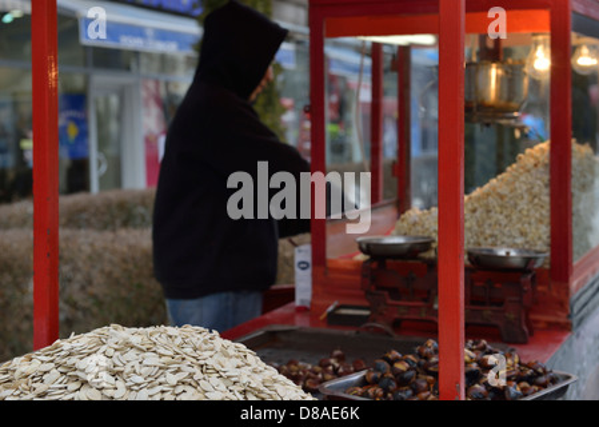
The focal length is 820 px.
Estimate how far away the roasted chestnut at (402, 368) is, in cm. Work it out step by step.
Opposite edges: (391, 367), (410, 367)
True size: about 5.1 cm
Apparent size = 410 - 391 = 19 px
Depth = focal length * true size / apparent size = 820 * 5.1 / 19 = 220.1 cm
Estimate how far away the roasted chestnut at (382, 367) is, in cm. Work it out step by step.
Opposite edges: (372, 366), (390, 366)
True size: about 5.0 cm
Apparent size = 390 - 372 = 18 px
Depth = focal length * true size / apparent size = 820 * 5.0 / 18 = 227.8 cm
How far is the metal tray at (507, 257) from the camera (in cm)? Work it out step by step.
Opposite edges: (466, 254), (548, 256)
True size: about 31.3 cm
Apparent size = sqrt((548 - 466)^2 + (256 - 254)^2) = 82 px
Depth = focal length * true size / apparent size = 820 * 31.3 / 82 = 313.0 cm
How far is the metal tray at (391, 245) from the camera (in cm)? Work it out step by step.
Opposite edges: (357, 246), (432, 246)
True size: about 30.4 cm
Apparent size = 432 - 357 = 75 px
Depth = focal length * true size / apparent size = 820 * 30.4 / 75 = 332.4 cm
